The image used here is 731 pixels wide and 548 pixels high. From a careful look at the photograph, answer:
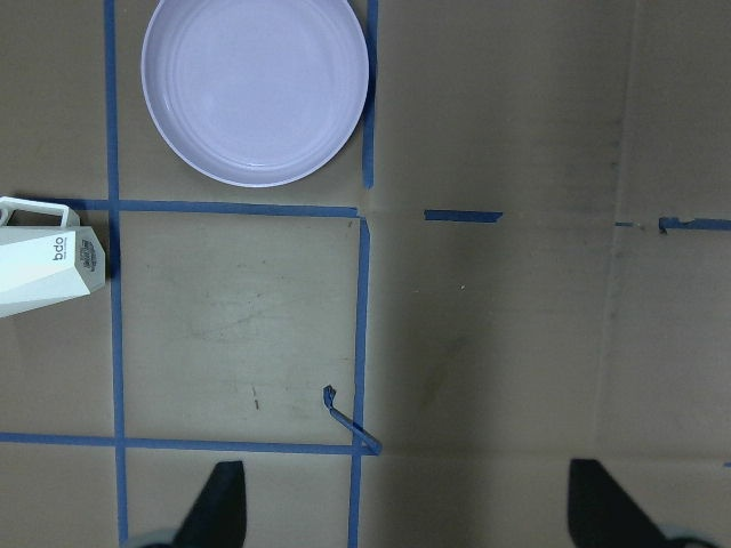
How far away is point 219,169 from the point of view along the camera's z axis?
0.481 m

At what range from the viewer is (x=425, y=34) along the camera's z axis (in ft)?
1.562

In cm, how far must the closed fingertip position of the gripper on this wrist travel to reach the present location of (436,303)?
35.6

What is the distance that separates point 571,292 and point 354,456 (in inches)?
10.58

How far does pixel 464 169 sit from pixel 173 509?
1.480 ft

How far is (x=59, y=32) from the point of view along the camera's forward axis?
0.478 meters

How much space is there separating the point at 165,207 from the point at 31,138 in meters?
0.138

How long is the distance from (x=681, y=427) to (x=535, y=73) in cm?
37.8

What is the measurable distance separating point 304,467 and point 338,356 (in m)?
0.122

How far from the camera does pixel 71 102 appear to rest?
487mm

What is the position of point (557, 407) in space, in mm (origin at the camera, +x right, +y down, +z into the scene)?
(187, 134, 527)

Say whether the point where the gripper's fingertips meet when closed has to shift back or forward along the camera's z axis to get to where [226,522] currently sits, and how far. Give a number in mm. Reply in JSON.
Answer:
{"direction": "back", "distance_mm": 35}

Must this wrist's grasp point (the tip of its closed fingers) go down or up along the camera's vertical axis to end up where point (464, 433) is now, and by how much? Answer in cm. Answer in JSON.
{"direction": "down", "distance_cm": 10.2}

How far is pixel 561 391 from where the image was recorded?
0.524m

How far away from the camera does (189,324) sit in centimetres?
51.6

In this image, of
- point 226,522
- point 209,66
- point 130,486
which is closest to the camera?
point 226,522

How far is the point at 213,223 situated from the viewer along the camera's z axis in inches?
19.76

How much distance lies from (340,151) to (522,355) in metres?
0.264

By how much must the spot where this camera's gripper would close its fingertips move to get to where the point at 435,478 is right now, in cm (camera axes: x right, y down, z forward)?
(5.5, 15.1, 37.7)

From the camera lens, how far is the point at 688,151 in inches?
19.33

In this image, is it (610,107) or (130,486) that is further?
(130,486)

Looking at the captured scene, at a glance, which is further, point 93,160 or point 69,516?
point 69,516

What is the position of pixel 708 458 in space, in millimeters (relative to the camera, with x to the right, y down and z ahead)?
(344, 189, 534)

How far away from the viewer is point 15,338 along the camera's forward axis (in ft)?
1.703

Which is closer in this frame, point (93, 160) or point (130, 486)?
point (93, 160)

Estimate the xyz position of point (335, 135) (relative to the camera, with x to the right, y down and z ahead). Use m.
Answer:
(-0.032, -0.124, 0.474)

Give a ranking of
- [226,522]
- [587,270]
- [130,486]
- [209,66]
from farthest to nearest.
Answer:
[130,486] > [587,270] > [209,66] > [226,522]
